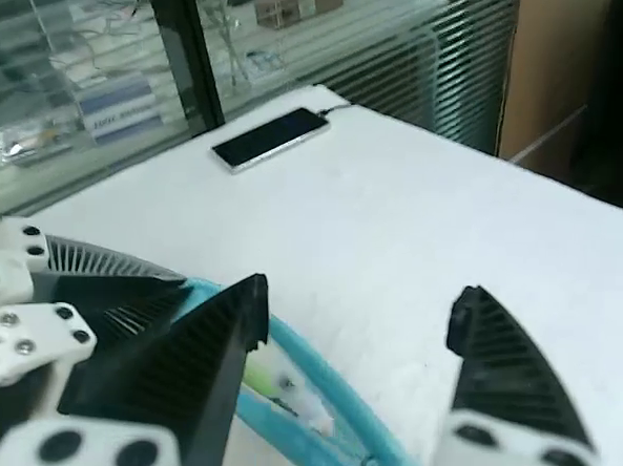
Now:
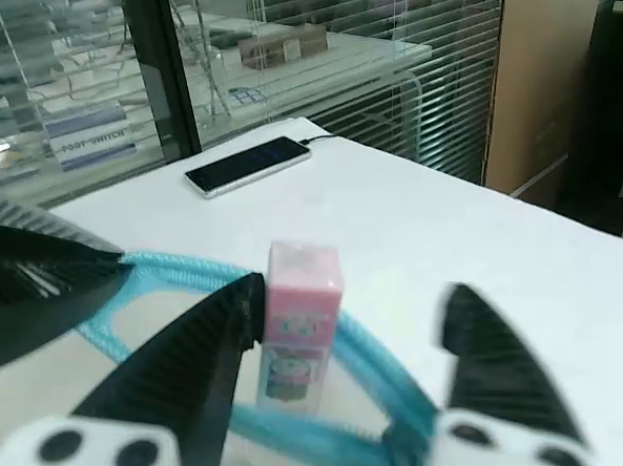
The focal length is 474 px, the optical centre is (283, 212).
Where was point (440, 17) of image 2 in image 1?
out of view
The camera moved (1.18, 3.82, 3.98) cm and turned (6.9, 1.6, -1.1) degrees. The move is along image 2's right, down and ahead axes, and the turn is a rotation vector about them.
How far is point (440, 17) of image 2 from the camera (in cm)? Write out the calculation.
In image 1: out of view, so can't triangulate
Depth by eye: about 92.4 cm
